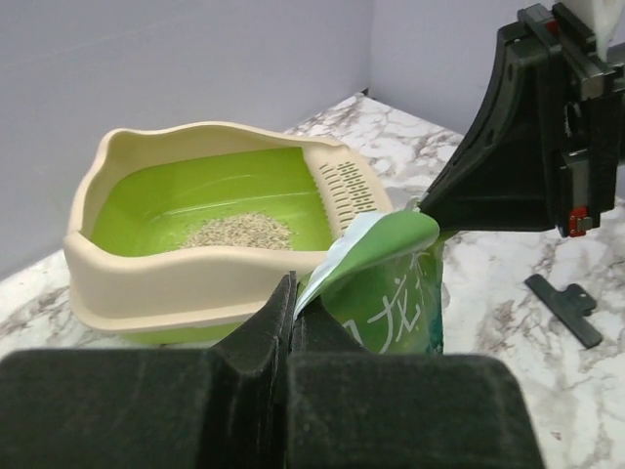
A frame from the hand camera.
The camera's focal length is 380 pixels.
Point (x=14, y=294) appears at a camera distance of 0.490 m.
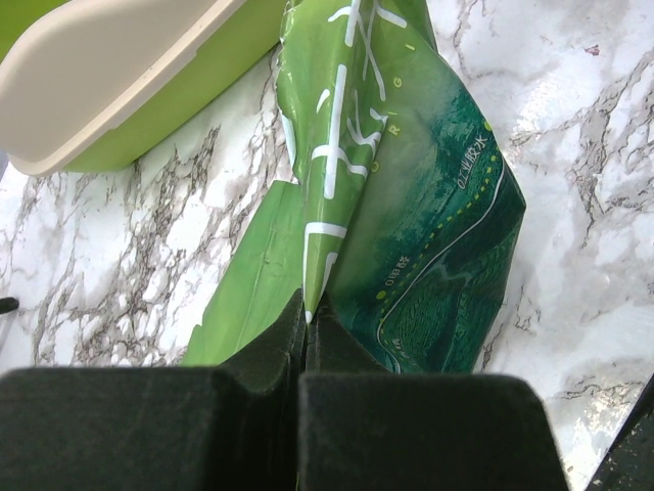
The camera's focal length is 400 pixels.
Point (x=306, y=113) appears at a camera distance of 0.126 m.
